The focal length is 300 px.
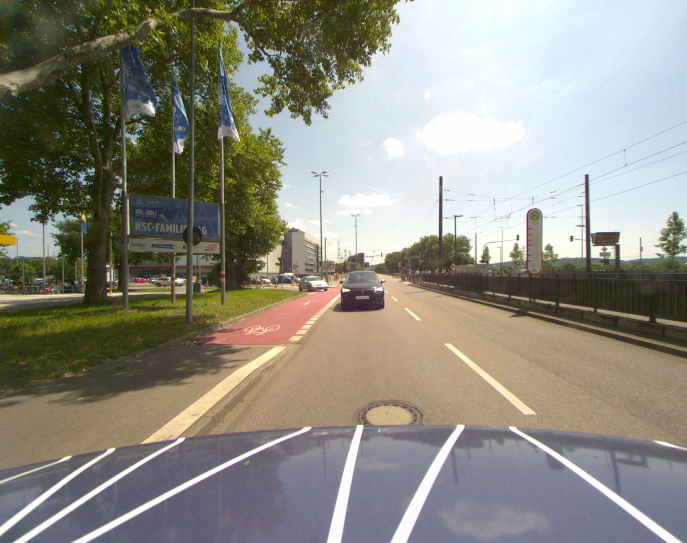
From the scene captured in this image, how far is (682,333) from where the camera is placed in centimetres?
486

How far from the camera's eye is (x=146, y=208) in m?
11.4

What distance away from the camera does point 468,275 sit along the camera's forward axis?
15842 mm

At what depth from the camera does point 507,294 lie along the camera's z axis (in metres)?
11.3

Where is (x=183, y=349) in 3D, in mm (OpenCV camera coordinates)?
(-3715, 1815, 7136)

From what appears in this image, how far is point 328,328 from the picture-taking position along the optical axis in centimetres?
906

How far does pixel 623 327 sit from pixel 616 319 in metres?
0.25

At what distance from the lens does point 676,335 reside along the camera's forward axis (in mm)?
5141

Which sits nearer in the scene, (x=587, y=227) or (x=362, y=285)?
(x=362, y=285)

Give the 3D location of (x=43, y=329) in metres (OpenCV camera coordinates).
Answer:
(-7.67, 1.50, 8.09)

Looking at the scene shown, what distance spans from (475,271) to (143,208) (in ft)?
48.0

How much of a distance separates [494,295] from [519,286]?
86.0 inches

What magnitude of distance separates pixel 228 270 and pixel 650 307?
2976 centimetres

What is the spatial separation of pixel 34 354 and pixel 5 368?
85 centimetres

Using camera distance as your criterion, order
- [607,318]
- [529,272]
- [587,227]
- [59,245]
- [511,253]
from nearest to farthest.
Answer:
[607,318] → [529,272] → [587,227] → [59,245] → [511,253]

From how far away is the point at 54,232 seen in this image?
3935cm

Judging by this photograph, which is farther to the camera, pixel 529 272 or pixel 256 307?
pixel 256 307

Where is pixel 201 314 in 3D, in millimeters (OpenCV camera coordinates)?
(-4944, 1518, 10709)

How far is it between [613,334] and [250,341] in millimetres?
8402

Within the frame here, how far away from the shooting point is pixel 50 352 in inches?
233

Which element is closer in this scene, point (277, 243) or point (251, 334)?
point (251, 334)

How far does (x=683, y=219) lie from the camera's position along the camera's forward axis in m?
32.8

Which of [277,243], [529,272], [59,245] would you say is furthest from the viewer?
[59,245]
